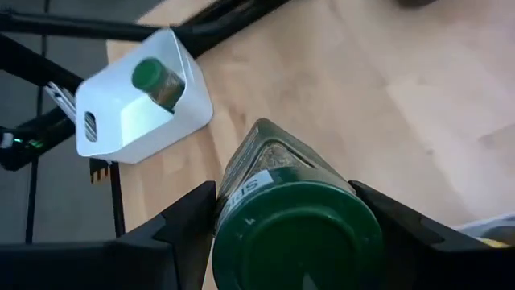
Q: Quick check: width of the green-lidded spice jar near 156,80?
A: 42 millimeters
